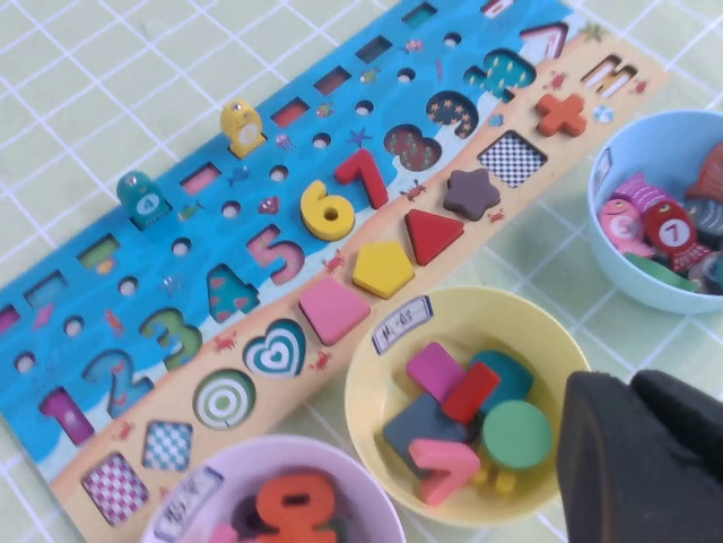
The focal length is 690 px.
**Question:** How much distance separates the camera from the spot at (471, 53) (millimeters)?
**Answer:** 497 millimeters

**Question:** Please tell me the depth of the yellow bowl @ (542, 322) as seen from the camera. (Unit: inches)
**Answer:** 13.9 inches

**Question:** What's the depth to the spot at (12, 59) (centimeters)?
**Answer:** 52.8 centimeters

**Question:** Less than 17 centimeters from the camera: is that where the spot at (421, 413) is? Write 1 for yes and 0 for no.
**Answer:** 0

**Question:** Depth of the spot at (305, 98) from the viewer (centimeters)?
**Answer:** 48.9 centimeters

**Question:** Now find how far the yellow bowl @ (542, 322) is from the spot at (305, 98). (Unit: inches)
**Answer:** 9.5 inches

